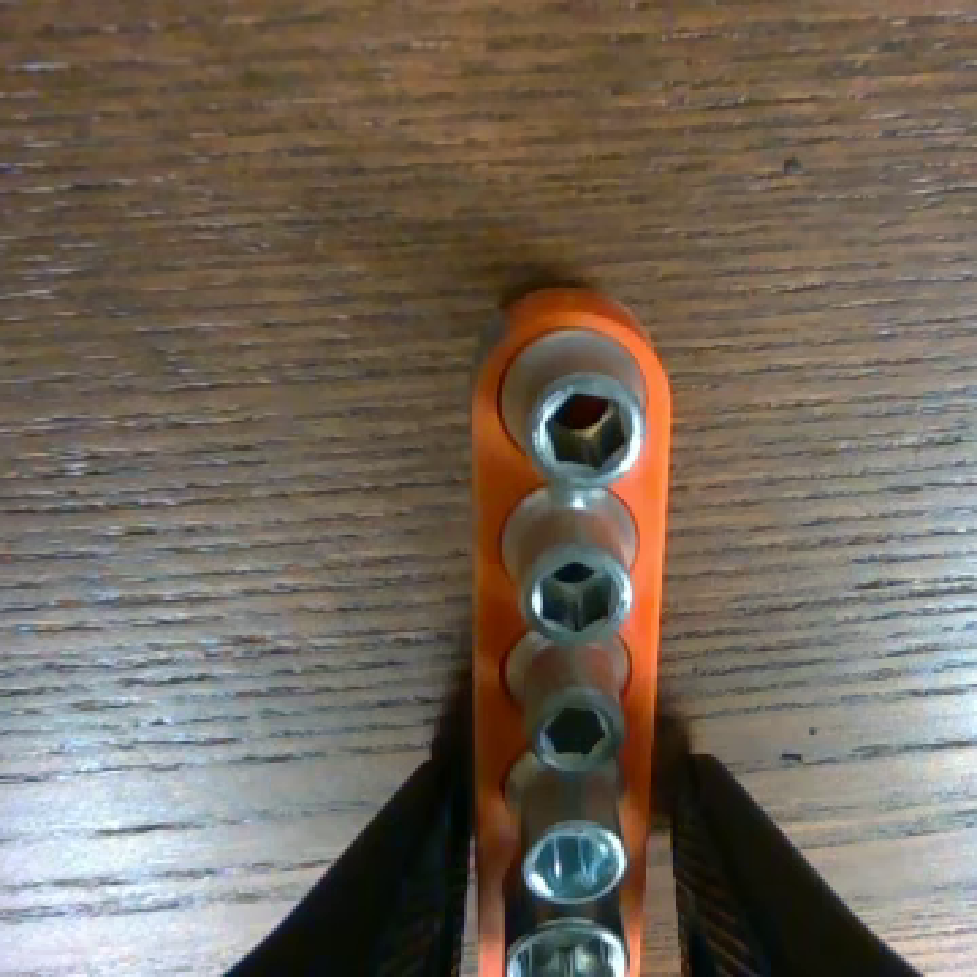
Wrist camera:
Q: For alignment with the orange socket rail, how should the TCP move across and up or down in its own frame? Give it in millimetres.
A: That's 1 mm left and 54 mm up.
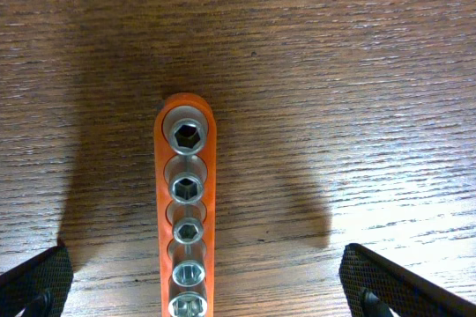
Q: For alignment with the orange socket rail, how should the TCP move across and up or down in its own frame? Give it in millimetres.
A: That's 6 mm left and 54 mm up.
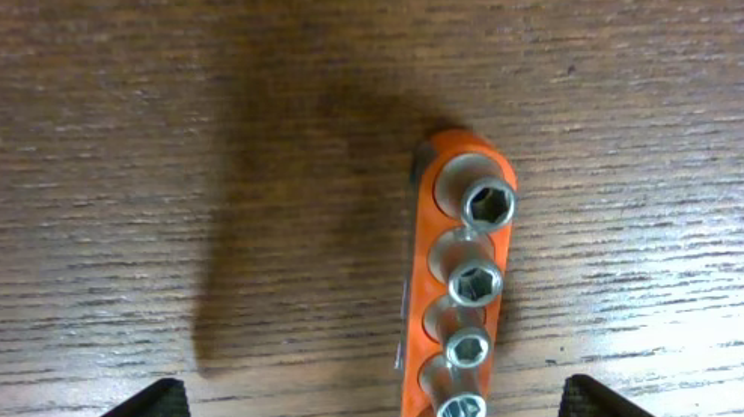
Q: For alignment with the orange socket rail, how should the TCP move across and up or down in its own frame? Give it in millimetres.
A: That's 13 mm right and 50 mm up.
